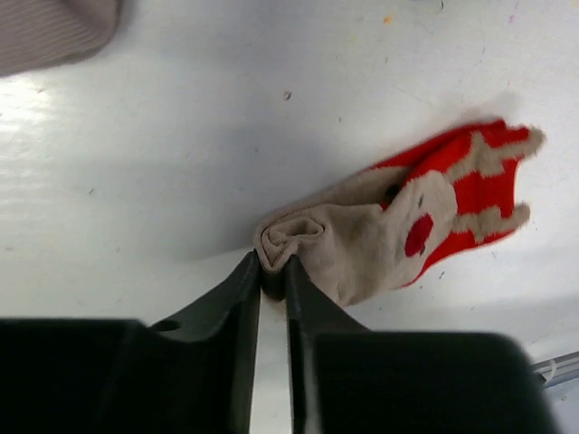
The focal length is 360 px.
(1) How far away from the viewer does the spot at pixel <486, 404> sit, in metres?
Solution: About 0.029 metres
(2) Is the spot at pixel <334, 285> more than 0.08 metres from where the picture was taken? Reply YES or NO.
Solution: YES
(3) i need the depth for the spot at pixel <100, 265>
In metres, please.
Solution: About 0.140 metres
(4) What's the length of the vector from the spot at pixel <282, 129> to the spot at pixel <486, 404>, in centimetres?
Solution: About 11.6 centimetres
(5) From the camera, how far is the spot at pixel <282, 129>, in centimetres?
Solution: About 13.3 centimetres
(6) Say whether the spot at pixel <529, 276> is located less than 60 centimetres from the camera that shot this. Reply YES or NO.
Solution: YES
